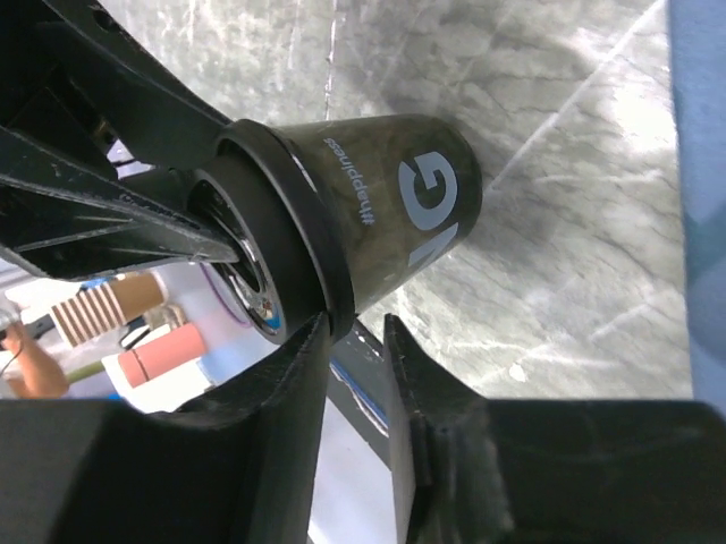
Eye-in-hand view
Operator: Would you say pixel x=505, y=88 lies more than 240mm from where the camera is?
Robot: No.
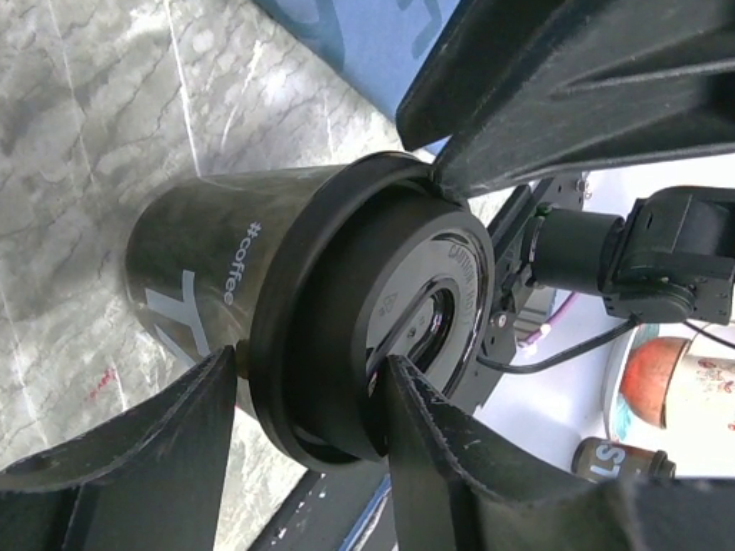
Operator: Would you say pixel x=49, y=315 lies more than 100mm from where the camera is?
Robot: Yes.
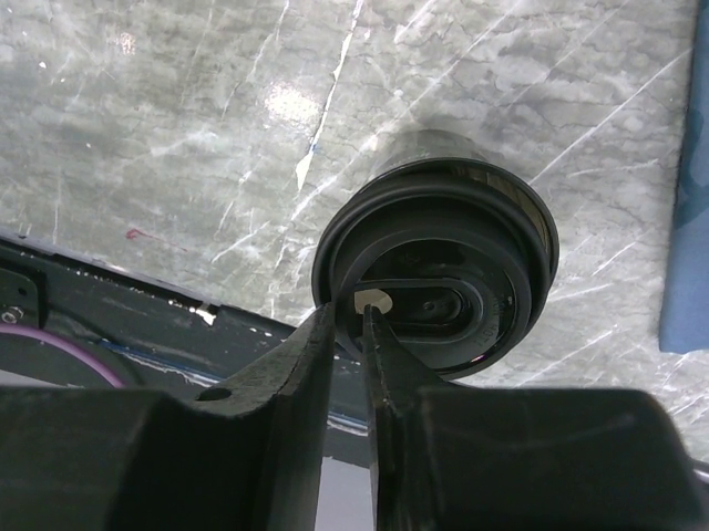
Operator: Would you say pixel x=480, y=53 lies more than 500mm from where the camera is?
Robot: No.
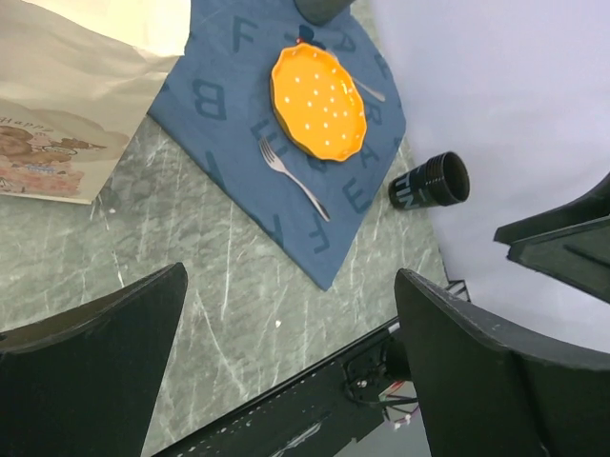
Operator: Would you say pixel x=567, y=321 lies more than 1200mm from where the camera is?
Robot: No.
